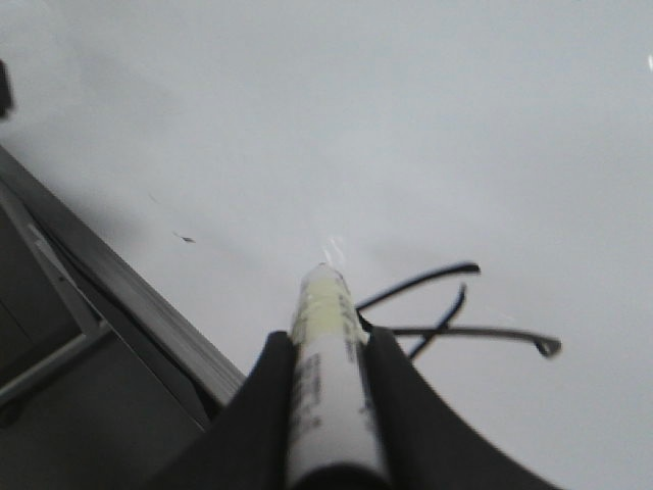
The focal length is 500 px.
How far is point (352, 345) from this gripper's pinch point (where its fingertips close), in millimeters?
16

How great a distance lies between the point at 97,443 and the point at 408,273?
3.456 ft

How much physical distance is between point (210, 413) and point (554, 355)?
0.594 ft

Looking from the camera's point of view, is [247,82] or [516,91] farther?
[247,82]

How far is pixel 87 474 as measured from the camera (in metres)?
1.004

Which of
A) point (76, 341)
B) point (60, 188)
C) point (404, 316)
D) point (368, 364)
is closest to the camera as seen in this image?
point (368, 364)

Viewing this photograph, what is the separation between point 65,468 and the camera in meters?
1.012

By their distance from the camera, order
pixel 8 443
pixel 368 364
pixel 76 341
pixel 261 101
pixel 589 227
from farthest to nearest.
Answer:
pixel 76 341, pixel 8 443, pixel 261 101, pixel 589 227, pixel 368 364

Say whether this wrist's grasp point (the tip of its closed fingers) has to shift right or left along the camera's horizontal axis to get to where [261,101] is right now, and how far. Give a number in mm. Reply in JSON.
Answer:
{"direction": "left", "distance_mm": 40}

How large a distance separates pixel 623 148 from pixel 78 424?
1.182m

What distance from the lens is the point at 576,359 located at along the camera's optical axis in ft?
0.633

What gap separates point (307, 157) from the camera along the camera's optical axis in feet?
0.860

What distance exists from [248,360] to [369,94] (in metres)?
0.151

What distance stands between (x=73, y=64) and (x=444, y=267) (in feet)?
1.050

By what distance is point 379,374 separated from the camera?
0.299 ft

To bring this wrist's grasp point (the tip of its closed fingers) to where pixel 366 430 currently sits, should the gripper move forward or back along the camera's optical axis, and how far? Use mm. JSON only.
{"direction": "back", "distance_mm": 40}

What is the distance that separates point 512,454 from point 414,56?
181 millimetres

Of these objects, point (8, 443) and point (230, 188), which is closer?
point (230, 188)

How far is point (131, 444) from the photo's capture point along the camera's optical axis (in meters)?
1.045

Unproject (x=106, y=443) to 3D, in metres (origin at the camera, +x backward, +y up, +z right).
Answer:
(-1.047, -0.434, -0.465)

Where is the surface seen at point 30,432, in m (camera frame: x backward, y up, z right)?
(-1.063, -0.418, -0.634)

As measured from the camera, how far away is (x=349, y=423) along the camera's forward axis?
0.079 meters

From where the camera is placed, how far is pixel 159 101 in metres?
0.326

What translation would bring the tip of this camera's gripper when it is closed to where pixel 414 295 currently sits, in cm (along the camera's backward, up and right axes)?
(-11.2, 0.4, 3.8)

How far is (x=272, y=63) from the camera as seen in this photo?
0.284m

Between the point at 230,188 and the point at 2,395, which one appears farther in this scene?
the point at 2,395

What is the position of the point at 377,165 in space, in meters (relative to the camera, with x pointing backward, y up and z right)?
(-0.243, 0.033, 0.023)
